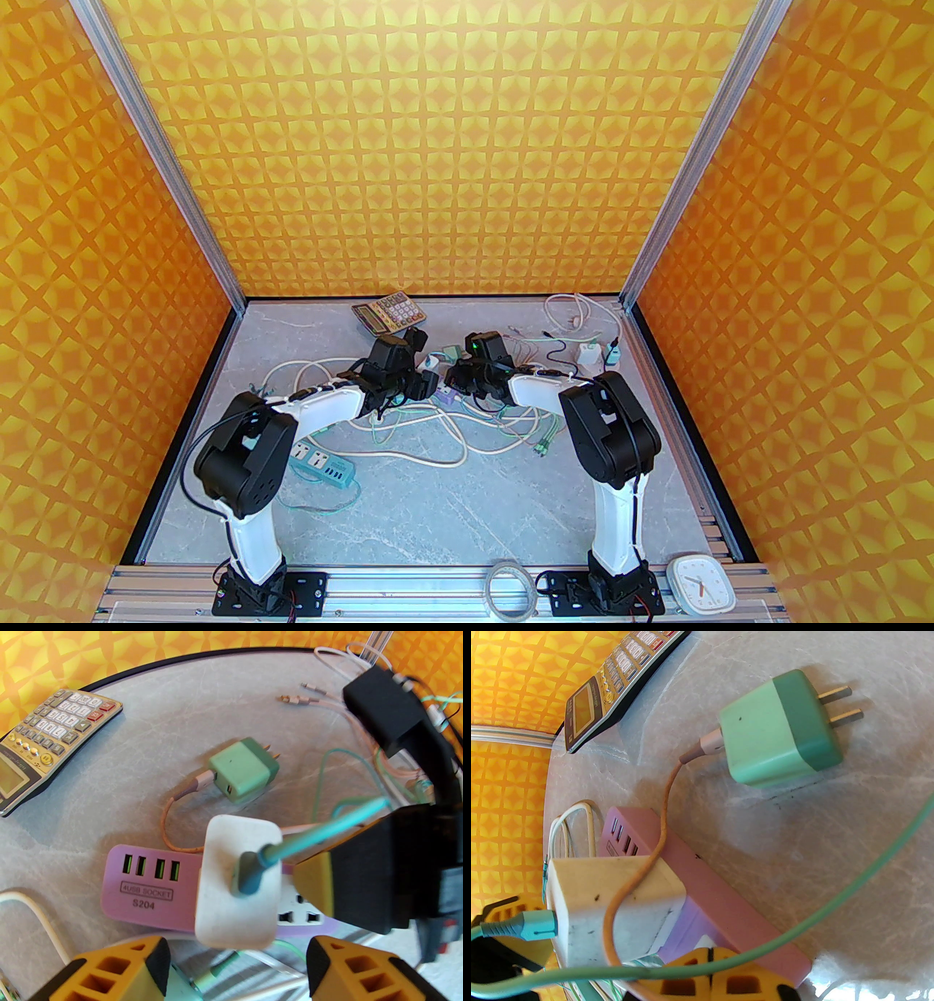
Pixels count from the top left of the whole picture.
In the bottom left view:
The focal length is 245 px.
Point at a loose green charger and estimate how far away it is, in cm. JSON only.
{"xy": [241, 770], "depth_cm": 18.6}
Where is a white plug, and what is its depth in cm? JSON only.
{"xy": [216, 910], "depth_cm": 8.4}
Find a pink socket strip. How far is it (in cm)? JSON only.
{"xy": [144, 890], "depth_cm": 13.8}
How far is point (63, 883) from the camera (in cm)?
15.5
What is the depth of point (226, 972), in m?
0.15
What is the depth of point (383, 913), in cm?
9.4
